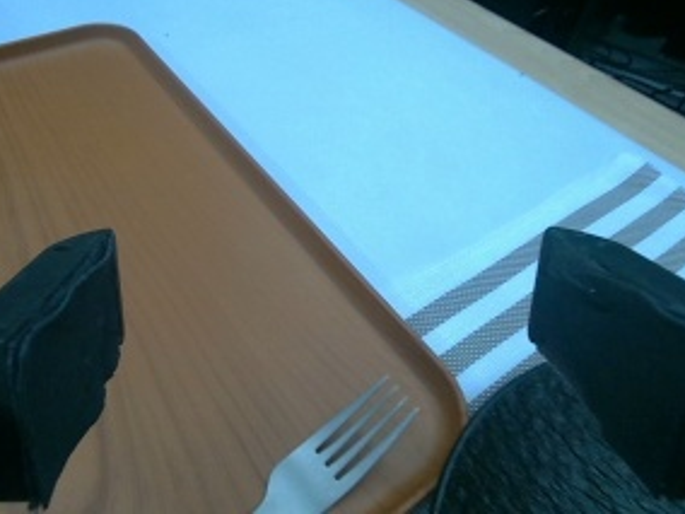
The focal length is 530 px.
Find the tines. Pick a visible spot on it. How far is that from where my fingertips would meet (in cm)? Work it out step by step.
Where the fingertips would meet: at (320, 254), depth: about 11.2 cm
Tines: at (348, 435), depth: about 20.8 cm
Ahead = object depth - fingertip depth = 20.8 - 11.2 = 9.6 cm
Right of the fingertips: about 1.9 cm
Down from the fingertips: about 7.8 cm
Straight-line distance = sqrt(ahead^2 + right^2 + down^2) = sqrt(9.6^2 + 1.9^2 + 7.8^2) = 12.5 cm
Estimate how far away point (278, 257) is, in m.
0.269
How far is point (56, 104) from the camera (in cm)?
34.3
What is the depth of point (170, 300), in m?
0.249
